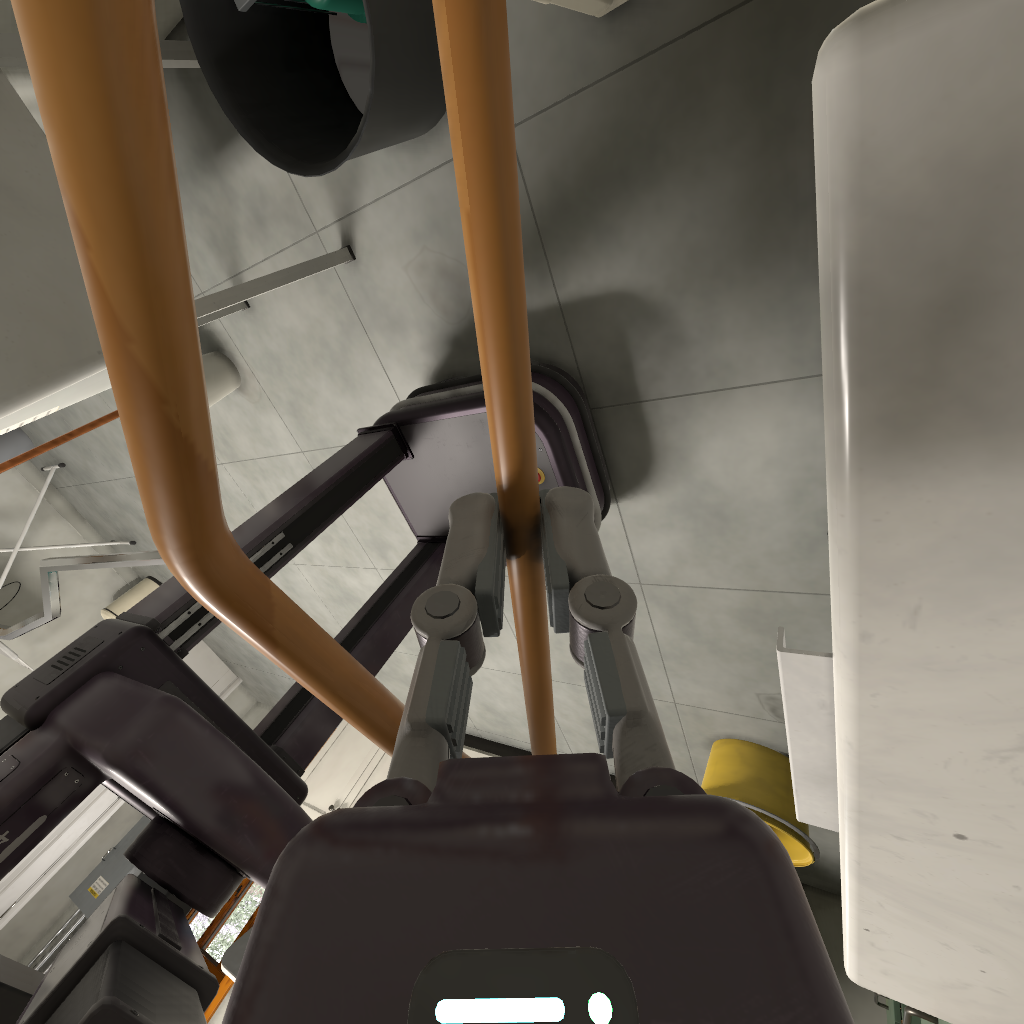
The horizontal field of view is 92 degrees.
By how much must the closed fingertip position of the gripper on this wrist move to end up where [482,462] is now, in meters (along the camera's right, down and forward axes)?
(-0.071, -0.122, 1.028)

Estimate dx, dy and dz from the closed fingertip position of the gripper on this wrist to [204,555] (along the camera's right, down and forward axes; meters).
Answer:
(-0.077, 0.003, 0.000)

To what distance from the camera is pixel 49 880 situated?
338.8 cm

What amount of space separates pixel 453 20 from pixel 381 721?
0.173 meters

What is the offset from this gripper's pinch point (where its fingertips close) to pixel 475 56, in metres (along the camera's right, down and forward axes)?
(-0.007, -0.068, -0.055)

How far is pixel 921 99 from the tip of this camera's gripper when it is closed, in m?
0.194

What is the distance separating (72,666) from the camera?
27.01 inches

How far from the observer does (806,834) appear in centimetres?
154.5

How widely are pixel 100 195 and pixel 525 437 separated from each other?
7.6 cm

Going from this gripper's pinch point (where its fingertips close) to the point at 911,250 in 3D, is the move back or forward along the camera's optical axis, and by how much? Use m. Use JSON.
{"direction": "forward", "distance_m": 0.062}

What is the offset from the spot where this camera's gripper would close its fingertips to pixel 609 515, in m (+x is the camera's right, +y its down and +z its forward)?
(0.279, 0.003, 1.311)

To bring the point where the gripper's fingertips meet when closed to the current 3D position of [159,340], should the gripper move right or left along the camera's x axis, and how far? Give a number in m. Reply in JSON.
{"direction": "left", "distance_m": 0.065}

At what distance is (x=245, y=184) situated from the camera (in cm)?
129.5

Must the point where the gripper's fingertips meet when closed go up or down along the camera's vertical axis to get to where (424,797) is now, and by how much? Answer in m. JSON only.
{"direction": "down", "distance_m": 0.032}

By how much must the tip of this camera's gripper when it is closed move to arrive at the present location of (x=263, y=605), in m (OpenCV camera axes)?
(-0.070, 0.018, 0.015)

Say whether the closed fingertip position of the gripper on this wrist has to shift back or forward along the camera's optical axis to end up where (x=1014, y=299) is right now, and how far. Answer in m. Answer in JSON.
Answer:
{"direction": "forward", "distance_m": 0.057}

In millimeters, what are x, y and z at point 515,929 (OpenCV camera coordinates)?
(0, 39, 46)

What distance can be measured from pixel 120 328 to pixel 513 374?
68 millimetres

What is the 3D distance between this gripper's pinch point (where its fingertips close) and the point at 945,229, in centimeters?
19.2

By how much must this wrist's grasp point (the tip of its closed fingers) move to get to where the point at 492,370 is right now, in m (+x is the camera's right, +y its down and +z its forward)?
(-0.006, -0.034, -0.027)
